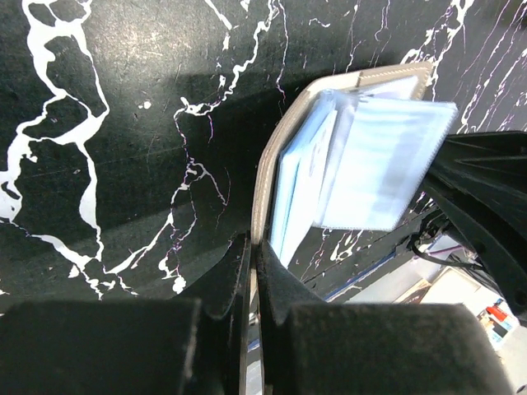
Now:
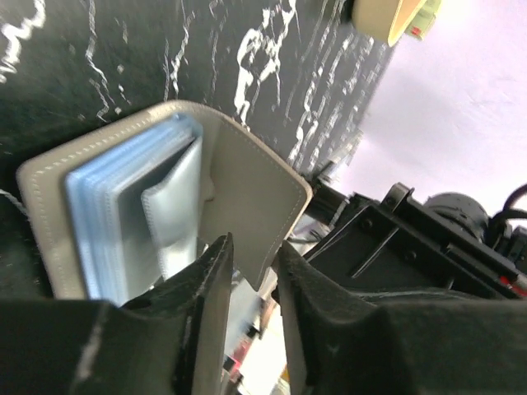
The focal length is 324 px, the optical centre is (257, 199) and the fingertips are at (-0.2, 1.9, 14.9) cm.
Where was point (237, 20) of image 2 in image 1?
[399, 41]
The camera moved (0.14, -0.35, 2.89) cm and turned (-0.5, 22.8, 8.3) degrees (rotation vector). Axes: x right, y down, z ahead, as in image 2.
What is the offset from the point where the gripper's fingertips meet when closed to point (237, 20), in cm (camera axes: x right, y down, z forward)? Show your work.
In image 1: (399, 41)
Lens distortion: small
Corrected for the turn = (399, 41) rotated by (0.5, -22.8, -8.3) degrees = (240, 40)
Shift in y = 40 − 20 = 20 px
Pixels from centre = 40 − 199 = -159 px
Depth = (focal length × move down − pixels from centre × move ahead) / shift = (324 × (-0.35) − (-159) × 2.89) / 20 = (-113.4 − (-459.51)) / 20 = 346.11 / 20 = 17.3 cm
Right of the camera ≈ -1.1 cm
Down from the camera ≈ -9.7 cm
Offset = (right, down, depth) − fingertips = (-1.1, -9.7, 17.3) − (-0.2, 1.9, 14.9) = (-0.9, -11.6, 2.4) cm
Between the fingers? no
